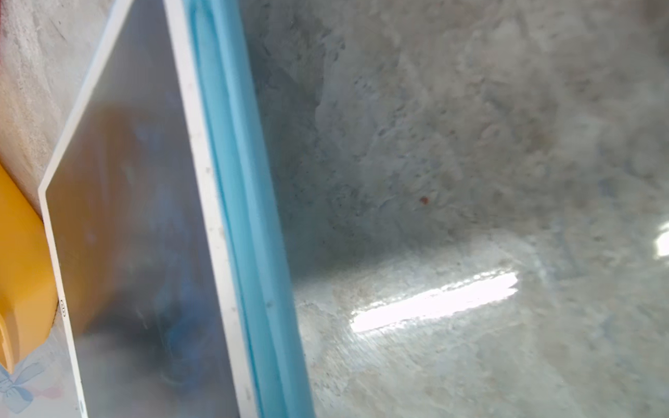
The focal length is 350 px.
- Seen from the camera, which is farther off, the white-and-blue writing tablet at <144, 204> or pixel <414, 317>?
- Pixel <414, 317> is the farther one.
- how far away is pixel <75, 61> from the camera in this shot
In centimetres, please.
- Approximately 18.2 centimetres.
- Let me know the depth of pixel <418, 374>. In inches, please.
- Looks like 5.8 inches.
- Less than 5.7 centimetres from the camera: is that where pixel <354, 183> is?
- No.
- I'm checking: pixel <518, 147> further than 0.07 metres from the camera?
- Yes.
